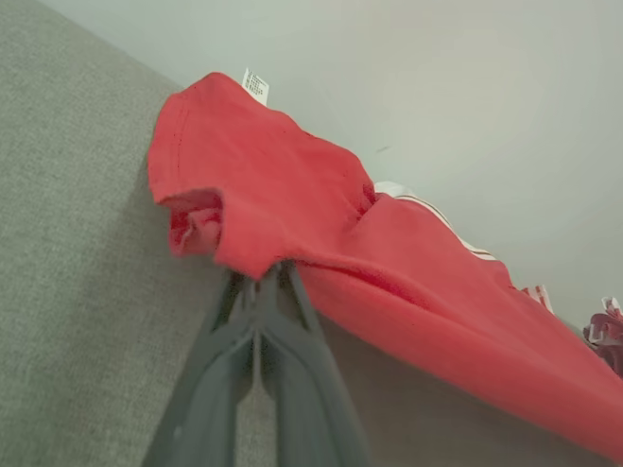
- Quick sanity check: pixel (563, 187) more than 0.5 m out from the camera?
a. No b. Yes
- b
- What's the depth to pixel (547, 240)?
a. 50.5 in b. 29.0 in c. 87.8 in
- b
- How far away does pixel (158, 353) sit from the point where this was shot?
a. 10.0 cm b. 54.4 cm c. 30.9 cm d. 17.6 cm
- d
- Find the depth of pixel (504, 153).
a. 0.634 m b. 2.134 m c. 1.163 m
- a
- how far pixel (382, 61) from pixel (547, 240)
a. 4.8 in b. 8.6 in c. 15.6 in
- c
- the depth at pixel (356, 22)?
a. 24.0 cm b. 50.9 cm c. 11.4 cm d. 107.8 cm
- b
